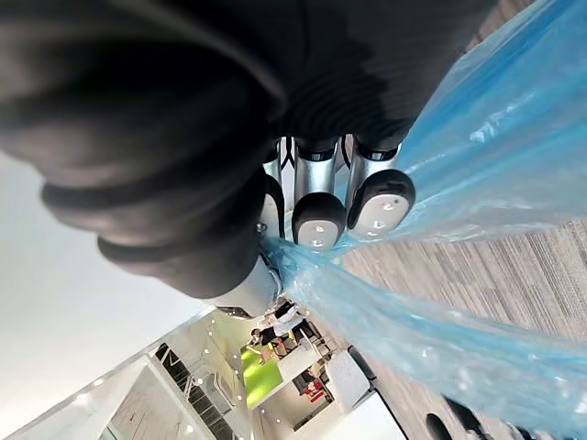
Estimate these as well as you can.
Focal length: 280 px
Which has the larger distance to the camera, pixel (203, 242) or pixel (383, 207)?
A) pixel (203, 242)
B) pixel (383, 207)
B) pixel (383, 207)
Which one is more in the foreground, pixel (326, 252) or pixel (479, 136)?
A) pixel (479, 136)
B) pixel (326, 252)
B) pixel (326, 252)
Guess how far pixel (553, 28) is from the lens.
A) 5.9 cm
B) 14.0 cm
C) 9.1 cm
B) 14.0 cm
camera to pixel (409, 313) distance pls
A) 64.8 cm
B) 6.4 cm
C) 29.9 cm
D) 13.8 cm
D) 13.8 cm
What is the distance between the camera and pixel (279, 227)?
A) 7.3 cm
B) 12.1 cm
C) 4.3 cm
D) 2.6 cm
B) 12.1 cm
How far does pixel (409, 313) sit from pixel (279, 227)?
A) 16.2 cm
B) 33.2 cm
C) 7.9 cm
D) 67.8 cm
C) 7.9 cm
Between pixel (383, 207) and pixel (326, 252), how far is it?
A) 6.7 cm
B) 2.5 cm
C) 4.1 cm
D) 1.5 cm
C) 4.1 cm
